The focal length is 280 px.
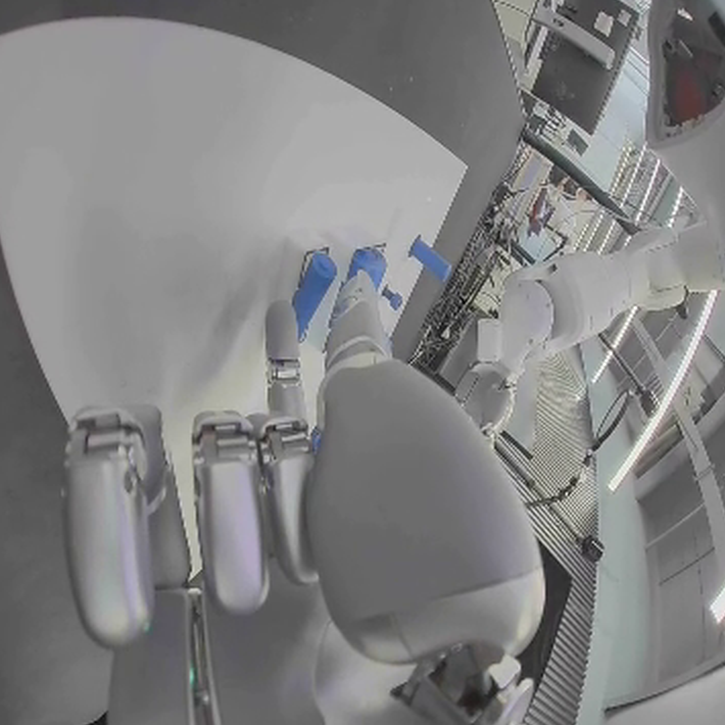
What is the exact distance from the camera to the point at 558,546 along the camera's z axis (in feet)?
4.101

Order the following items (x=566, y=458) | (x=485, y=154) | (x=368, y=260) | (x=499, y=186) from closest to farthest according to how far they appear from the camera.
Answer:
(x=368, y=260)
(x=485, y=154)
(x=499, y=186)
(x=566, y=458)

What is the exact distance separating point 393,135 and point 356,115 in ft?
0.142

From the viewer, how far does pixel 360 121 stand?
124 mm

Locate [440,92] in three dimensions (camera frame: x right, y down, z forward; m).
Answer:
(0.062, -0.166, 0.172)

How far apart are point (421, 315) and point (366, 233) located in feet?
1.438

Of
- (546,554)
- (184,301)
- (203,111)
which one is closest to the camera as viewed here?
(203,111)

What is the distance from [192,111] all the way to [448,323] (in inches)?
35.61

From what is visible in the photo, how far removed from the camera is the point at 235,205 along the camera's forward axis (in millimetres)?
94

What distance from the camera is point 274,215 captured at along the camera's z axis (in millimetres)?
113

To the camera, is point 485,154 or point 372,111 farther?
point 485,154

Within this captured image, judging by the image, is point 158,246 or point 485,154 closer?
point 158,246

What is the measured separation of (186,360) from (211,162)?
0.071 meters

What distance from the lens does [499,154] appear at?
1.405ft

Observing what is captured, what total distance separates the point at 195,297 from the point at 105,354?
1.58 inches

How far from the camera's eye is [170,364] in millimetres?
103

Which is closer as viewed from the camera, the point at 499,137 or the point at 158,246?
the point at 158,246

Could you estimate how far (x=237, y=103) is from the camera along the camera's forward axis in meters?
0.072

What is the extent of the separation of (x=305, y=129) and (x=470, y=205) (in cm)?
43.4

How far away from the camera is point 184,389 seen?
0.118m

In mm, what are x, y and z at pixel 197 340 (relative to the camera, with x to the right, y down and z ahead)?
(-74, -9, 111)

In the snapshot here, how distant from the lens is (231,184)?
8.8 centimetres

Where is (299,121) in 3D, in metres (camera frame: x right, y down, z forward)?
(-0.025, -0.080, 0.096)
